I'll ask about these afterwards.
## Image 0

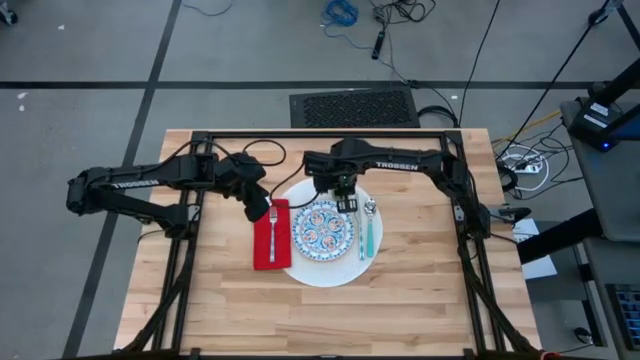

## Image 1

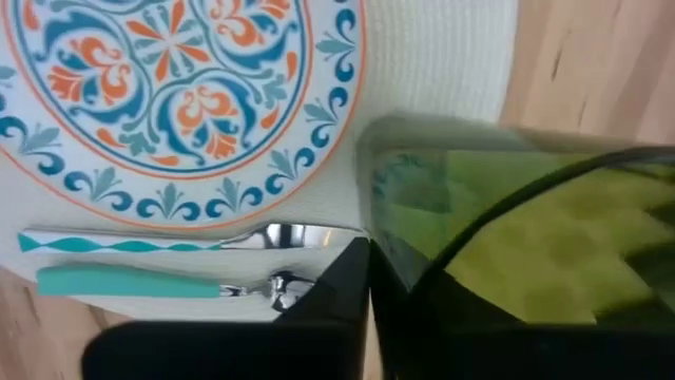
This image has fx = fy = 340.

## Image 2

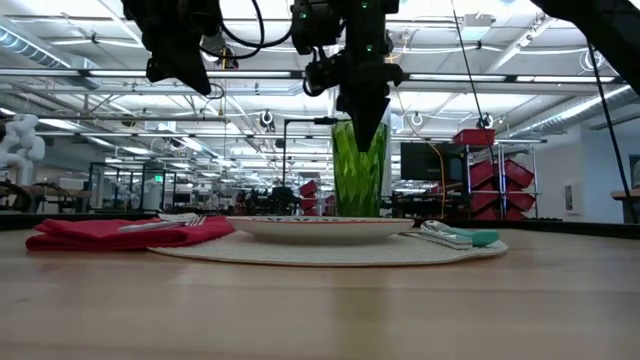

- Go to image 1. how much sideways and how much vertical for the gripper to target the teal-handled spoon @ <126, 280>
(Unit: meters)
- 0.15 metres to the left / 0.07 metres down
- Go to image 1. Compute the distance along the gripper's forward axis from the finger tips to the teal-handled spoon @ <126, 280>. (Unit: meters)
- 0.09 metres
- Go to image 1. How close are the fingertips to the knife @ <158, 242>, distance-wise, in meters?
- 0.16 metres
